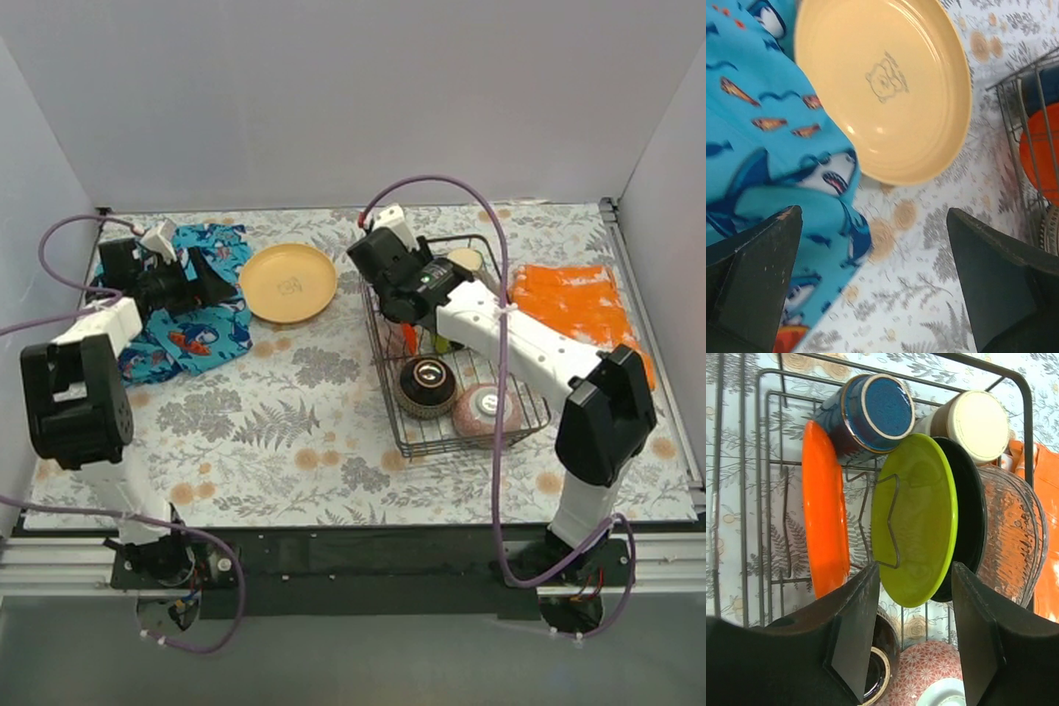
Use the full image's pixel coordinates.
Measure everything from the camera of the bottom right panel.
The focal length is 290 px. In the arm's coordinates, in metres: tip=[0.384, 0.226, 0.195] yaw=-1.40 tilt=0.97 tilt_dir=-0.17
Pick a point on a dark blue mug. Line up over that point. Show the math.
Dark blue mug: pixel (866, 412)
Going straight down, the gripper lands at: (844, 552)
Gap right in the picture ~ -0.007 m (measured parallel to the ground, though from here the point appears right of the landing spot)
Gap up in the picture ~ 0.108 m
Picture right, in the arm's axes = (cos(yaw), sin(yaw)) = (cos(-1.40), sin(-1.40)) = (0.170, -0.985)
Picture up, in the arm's axes = (-sin(yaw), cos(yaw)) = (0.985, 0.170)
Move = gap right * picture right + gap up * picture up = -0.007 * (0.170, -0.985) + 0.108 * (0.985, 0.170) = (0.105, 0.025) m
New position = tip + move = (0.384, 0.226) + (0.105, 0.025) = (0.489, 0.251) m
Distance to move = sqrt(0.105**2 + 0.025**2) = 0.108 m
Already lined up (within 0.02 m)? 0.108 >= 0.02, so no
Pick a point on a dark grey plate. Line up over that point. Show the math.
Dark grey plate: pixel (971, 522)
Going straight down, the gripper lands at: (844, 552)
Gap right in the picture ~ 0.061 m
Gap up in the picture ~ 0.027 m
Picture right, in the arm's axes = (cos(yaw), sin(yaw)) = (cos(-1.40), sin(-1.40)) = (0.170, -0.985)
Picture up, in the arm's axes = (-sin(yaw), cos(yaw)) = (0.985, 0.170)
Move = gap right * picture right + gap up * picture up = 0.061 * (0.170, -0.985) + 0.027 * (0.985, 0.170) = (0.037, -0.055) m
New position = tip + move = (0.384, 0.226) + (0.037, -0.055) = (0.421, 0.171) m
Distance to move = sqrt(0.037**2 + (-0.055)**2) = 0.066 m
Already lined up (within 0.02 m)? 0.066 >= 0.02, so no
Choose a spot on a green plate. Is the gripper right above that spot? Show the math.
Green plate: pixel (914, 515)
Going straight down, the gripper lands at: (844, 552)
Gap right in the picture ~ 0.034 m
Gap up in the picture ~ 0.034 m
Picture right, in the arm's axes = (cos(yaw), sin(yaw)) = (cos(-1.40), sin(-1.40)) = (0.170, -0.985)
Picture up, in the arm's axes = (-sin(yaw), cos(yaw)) = (0.985, 0.170)
Move = gap right * picture right + gap up * picture up = 0.034 * (0.170, -0.985) + 0.034 * (0.985, 0.170) = (0.039, -0.028) m
New position = tip + move = (0.384, 0.226) + (0.039, -0.028) = (0.423, 0.198) m
Distance to move = sqrt(0.039**2 + (-0.028)**2) = 0.048 m
Lined up (within 0.02 m)? 0.048 >= 0.02, so no
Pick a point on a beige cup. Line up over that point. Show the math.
Beige cup: pixel (973, 423)
Going straight down, the gripper lands at: (844, 552)
Gap right in the picture ~ 0.089 m
Gap up in the picture ~ 0.117 m
Picture right, in the arm's axes = (cos(yaw), sin(yaw)) = (cos(-1.40), sin(-1.40)) = (0.170, -0.985)
Picture up, in the arm's axes = (-sin(yaw), cos(yaw)) = (0.985, 0.170)
Move = gap right * picture right + gap up * picture up = 0.089 * (0.170, -0.985) + 0.117 * (0.985, 0.170) = (0.130, -0.068) m
New position = tip + move = (0.384, 0.226) + (0.130, -0.068) = (0.514, 0.158) m
Distance to move = sqrt(0.130**2 + (-0.068)**2) = 0.147 m
Already lined up (within 0.02 m)? 0.147 >= 0.02, so no
